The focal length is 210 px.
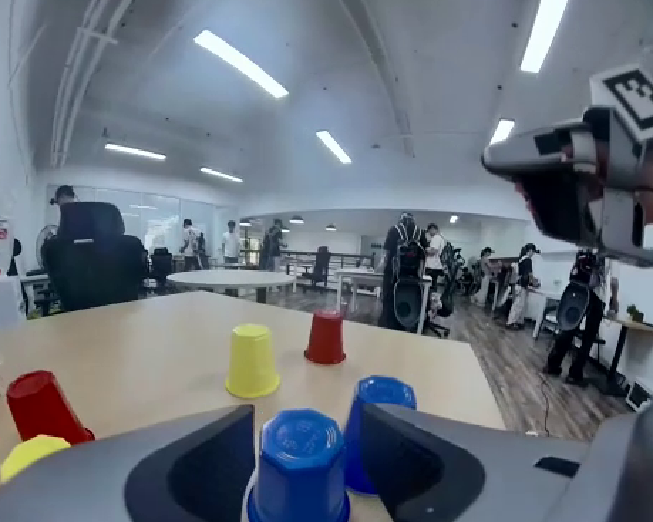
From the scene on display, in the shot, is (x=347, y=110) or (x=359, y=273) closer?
(x=359, y=273)

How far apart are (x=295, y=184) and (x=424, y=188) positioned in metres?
3.22

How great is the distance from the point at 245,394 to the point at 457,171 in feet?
18.30

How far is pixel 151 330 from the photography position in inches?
14.90

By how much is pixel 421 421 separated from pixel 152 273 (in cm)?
559.4

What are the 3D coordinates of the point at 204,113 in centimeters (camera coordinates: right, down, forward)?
(-231.5, -300.9, 355.5)

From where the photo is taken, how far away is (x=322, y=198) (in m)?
5.54

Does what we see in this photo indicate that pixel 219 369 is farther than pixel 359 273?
No

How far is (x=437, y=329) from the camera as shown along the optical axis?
272.8 centimetres

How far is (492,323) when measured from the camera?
3.32 metres

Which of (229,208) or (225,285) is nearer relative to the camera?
(225,285)

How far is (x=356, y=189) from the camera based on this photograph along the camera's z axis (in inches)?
206.06

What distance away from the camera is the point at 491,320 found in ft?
11.52

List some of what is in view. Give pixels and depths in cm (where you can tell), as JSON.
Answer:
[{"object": "yellow cup", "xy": [252, 363], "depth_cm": 22.7}, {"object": "blue cup", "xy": [298, 481]}, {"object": "red cup", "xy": [325, 337], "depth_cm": 32.5}]

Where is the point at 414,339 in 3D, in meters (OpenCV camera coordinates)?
(0.211, 0.179, 0.464)

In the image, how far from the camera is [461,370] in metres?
0.31

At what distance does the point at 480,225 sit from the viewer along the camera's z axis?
4.97 m

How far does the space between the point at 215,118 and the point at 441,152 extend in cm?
479.0
